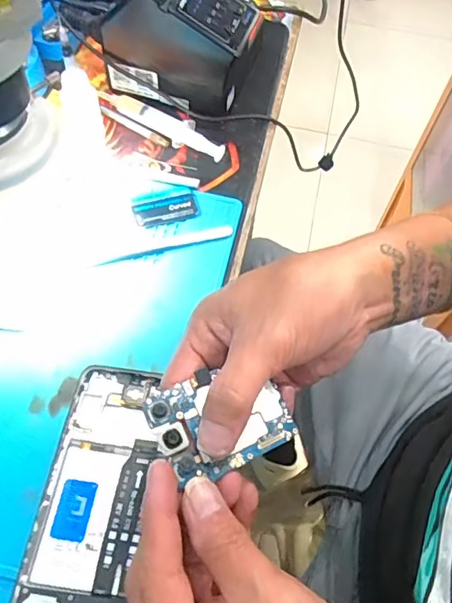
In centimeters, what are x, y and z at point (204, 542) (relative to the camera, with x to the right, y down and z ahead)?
(-0.9, 9.9, 21.5)

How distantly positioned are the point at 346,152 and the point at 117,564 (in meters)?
1.342

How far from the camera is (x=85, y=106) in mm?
444

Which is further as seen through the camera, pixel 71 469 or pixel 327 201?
pixel 327 201

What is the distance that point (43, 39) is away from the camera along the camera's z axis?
0.498 meters

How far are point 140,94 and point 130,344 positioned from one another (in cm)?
26.1

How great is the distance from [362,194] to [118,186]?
1226 mm

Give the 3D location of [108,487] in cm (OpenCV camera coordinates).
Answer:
(-7.3, 11.6, 32.4)

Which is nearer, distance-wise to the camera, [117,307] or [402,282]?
[402,282]

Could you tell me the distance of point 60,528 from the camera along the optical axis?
31.2 cm

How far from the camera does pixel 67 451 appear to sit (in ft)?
1.102

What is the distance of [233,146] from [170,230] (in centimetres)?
11.5

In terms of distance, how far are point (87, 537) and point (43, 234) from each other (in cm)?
23.4

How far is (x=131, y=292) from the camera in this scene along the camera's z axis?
0.400 meters

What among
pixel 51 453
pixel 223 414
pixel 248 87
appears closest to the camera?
pixel 223 414

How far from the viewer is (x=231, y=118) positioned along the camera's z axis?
0.483 m

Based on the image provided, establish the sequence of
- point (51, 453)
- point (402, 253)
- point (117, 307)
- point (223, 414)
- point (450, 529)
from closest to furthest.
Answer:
point (223, 414) < point (402, 253) < point (450, 529) < point (51, 453) < point (117, 307)

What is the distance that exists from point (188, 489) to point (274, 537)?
499 millimetres

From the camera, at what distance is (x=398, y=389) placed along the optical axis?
52.4 cm

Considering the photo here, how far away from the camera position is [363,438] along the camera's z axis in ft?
1.683

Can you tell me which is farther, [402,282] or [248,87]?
[248,87]

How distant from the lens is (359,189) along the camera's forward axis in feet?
4.972

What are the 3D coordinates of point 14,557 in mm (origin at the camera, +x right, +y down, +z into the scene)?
(-126, 152, 313)
